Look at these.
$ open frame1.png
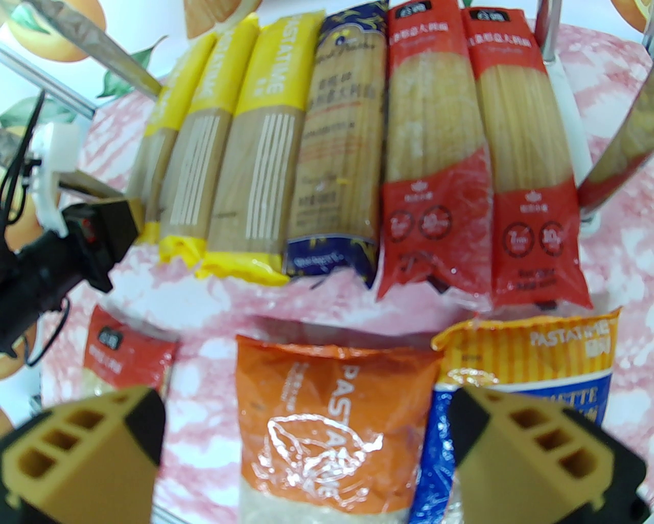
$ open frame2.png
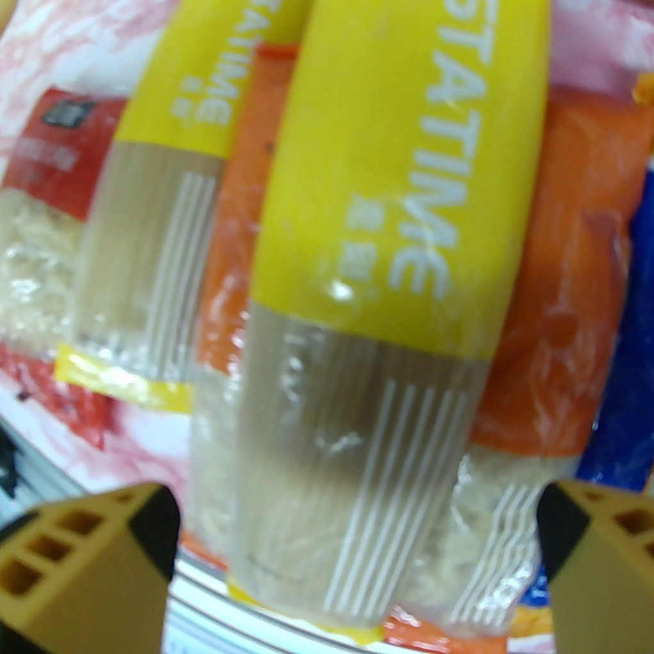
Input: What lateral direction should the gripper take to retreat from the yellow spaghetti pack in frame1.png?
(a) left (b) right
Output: (b)
